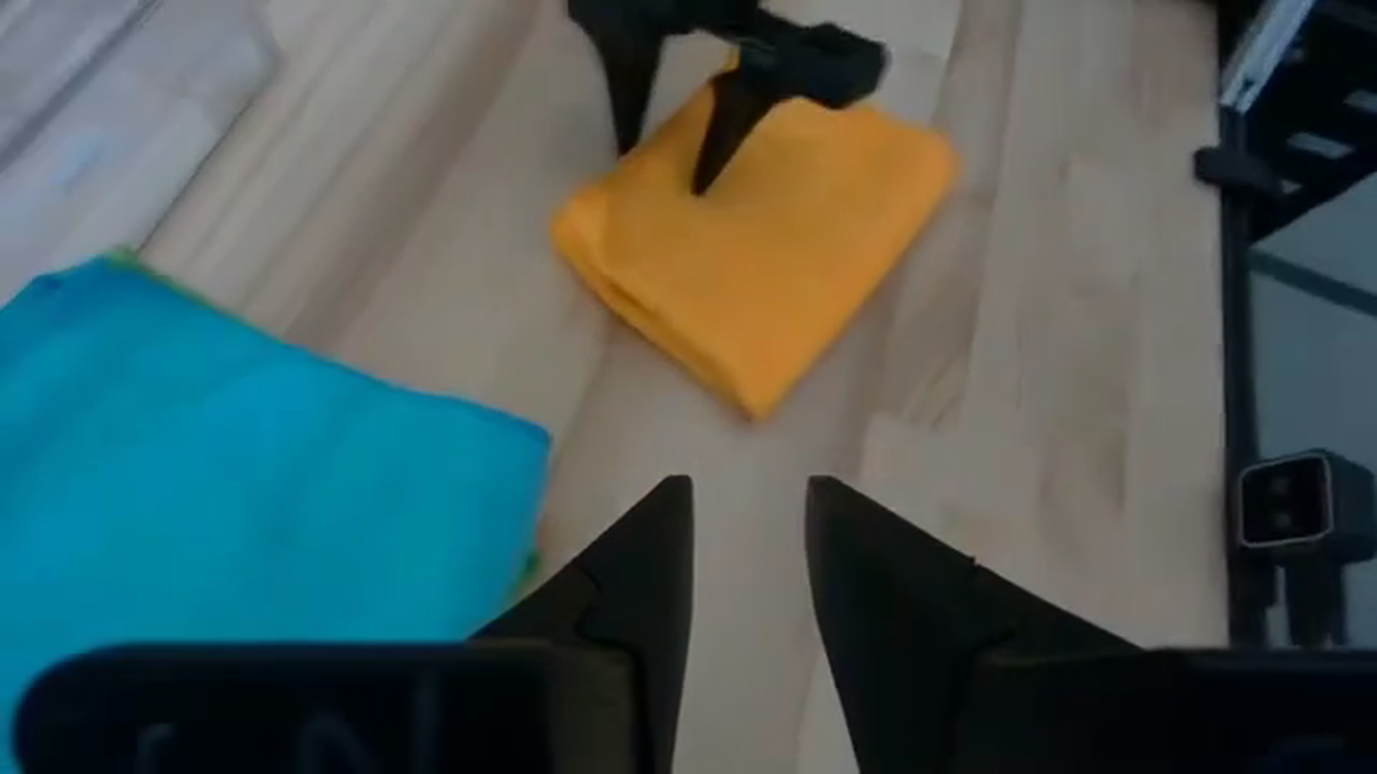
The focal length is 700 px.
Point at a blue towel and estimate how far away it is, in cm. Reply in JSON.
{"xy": [254, 497], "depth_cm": 21.3}
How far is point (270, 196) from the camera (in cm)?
34.3
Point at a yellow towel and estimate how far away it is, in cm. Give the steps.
Location: (739, 269)
Edge pixels: (659, 131), (868, 296)
Size in the image = √((868 - 659)² + (296 - 131)²) = 266 px
Real size ≈ 14.4 cm
Distance = focal length · real size / size in the image = 700 · 14.4 / 266 = 37.9 cm
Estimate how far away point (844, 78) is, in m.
0.291
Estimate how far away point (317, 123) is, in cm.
36.4
